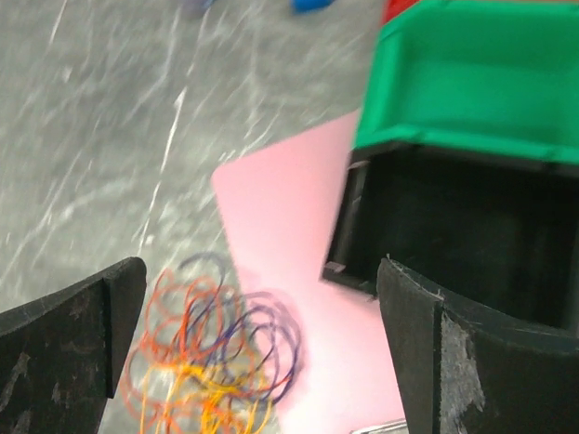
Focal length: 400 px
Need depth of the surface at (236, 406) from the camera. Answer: 384 millimetres
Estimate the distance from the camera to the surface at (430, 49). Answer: 377 millimetres
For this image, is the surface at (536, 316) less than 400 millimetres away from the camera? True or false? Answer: true
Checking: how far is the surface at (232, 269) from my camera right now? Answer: 410 millimetres
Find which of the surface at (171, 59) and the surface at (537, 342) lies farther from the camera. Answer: the surface at (171, 59)
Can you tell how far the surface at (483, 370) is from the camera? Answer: 73 millimetres
